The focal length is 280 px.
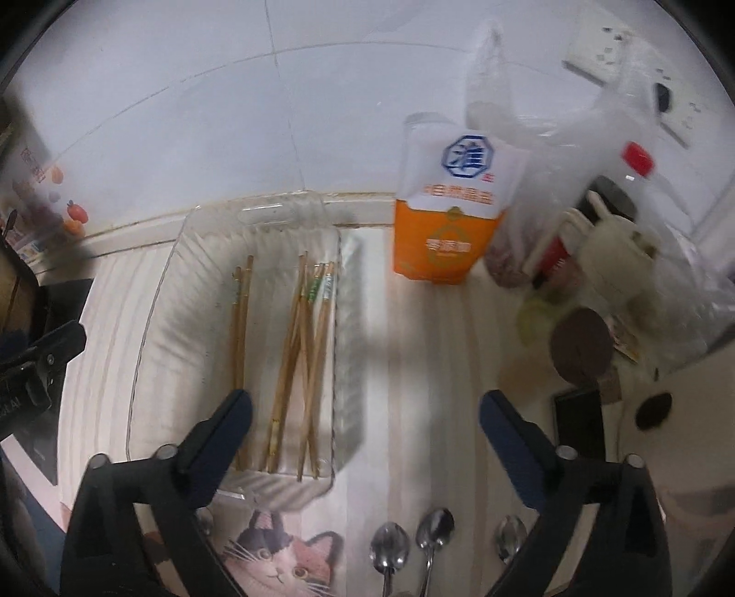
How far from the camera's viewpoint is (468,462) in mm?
232

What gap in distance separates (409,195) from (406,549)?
0.324 metres

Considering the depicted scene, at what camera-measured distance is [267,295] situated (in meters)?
0.317

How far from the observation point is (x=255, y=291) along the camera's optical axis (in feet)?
1.049

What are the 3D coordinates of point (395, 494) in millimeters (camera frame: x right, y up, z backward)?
(28, -168, -222)

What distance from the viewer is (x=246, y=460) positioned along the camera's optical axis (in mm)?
237

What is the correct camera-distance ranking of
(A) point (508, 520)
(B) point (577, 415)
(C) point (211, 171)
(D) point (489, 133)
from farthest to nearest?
(C) point (211, 171), (B) point (577, 415), (A) point (508, 520), (D) point (489, 133)

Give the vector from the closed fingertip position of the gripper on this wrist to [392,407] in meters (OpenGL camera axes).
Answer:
(0.025, -0.054, -0.132)

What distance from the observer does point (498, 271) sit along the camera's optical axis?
313mm

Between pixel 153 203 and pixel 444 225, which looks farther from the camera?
pixel 153 203

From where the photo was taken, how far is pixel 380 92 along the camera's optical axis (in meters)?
0.203

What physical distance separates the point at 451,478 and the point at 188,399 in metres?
0.289

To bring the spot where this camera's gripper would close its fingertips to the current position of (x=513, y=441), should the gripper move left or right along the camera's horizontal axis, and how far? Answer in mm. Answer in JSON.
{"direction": "right", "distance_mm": 47}

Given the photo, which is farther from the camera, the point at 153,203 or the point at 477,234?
the point at 153,203

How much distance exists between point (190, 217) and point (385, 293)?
29.5 centimetres

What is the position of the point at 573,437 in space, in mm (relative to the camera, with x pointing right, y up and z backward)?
(226, -136, -224)

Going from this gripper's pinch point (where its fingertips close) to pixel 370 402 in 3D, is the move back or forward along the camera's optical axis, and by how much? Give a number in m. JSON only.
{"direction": "forward", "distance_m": 0.134}

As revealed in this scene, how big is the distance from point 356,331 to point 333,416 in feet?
0.301

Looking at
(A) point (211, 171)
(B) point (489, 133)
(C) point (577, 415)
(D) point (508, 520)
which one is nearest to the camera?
(B) point (489, 133)

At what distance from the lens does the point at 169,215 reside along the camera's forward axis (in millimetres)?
333

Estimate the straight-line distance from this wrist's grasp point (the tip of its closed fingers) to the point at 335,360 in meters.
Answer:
0.157

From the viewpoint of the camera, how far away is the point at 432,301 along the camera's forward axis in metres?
0.311

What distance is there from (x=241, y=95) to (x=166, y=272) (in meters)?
0.273

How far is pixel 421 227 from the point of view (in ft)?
0.828

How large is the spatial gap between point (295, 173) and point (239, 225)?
116mm

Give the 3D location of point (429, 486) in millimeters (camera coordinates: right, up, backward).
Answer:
(60, -162, -224)

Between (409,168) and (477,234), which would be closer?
(409,168)
